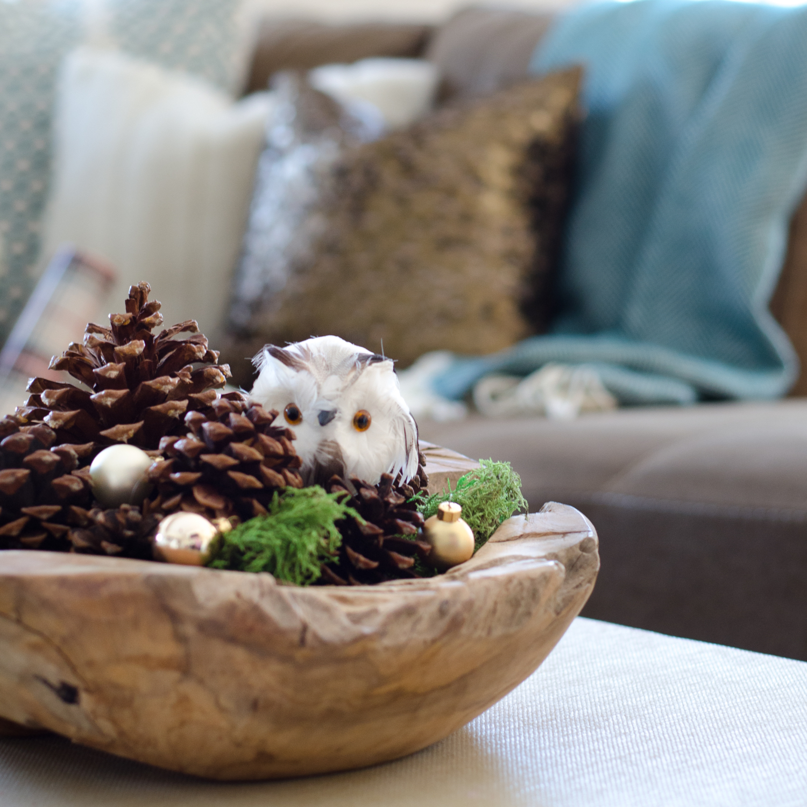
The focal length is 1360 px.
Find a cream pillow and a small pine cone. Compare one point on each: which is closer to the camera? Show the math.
Cream pillow: at (155, 180), depth ~ 188.2 cm
Small pine cone: at (128, 380), depth ~ 69.8 cm
Compare the depths: 69.8 < 188.2
Closer: small pine cone
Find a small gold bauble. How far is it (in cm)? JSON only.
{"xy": [448, 537], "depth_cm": 65.5}
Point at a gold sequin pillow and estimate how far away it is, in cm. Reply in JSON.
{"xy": [408, 224], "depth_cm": 161.9}
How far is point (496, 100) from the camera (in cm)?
169.0
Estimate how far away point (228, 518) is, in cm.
62.1
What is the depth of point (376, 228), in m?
1.626
